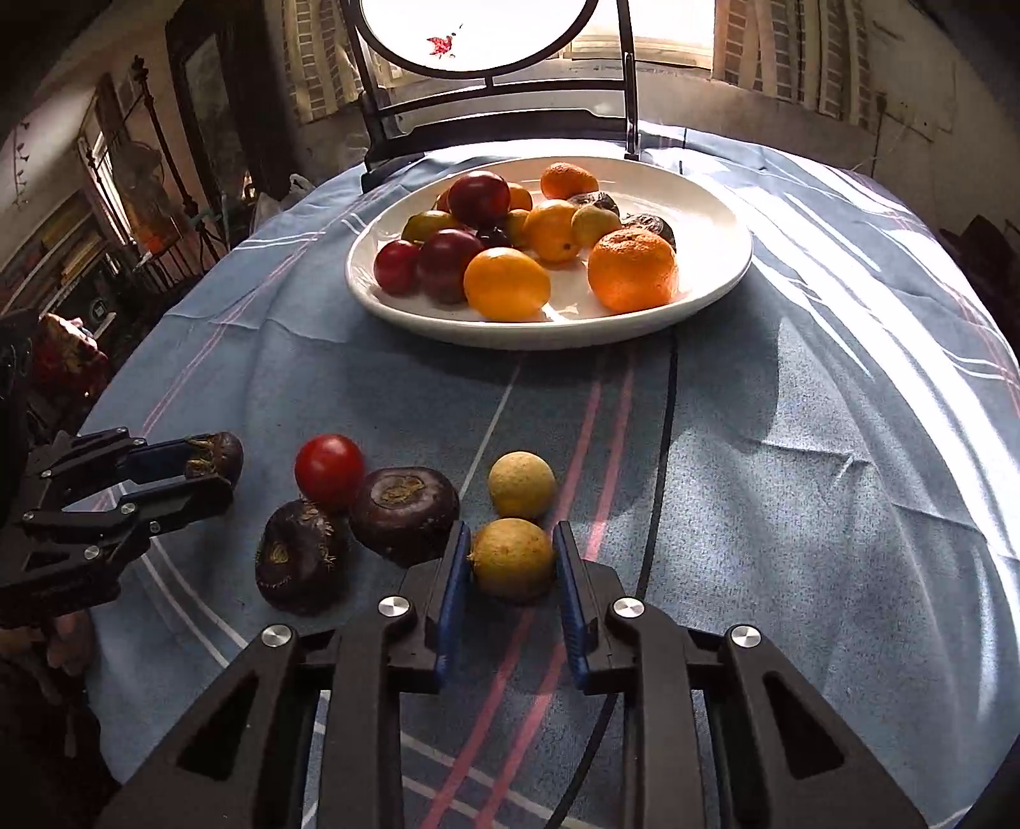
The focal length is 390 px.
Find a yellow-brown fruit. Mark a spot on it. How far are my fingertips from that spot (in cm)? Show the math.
Where the fingertips would meet: pixel (515, 542), depth ≈ 12.9 cm
Yellow-brown fruit: pixel (512, 558), depth ≈ 10.8 cm
Ahead = object depth - fingertip depth = 10.8 - 12.9 = -2.1 cm
Right of the fingertips ≈ -0.1 cm
Down from the fingertips ≈ -0.1 cm
Straight-line distance = √(ahead² + right² + down²) = √((-2.1)² + (-0.1)² + (-0.1)²) = 2.1 cm
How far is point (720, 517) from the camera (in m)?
0.119
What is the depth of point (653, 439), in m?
0.145
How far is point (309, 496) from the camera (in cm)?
13.8
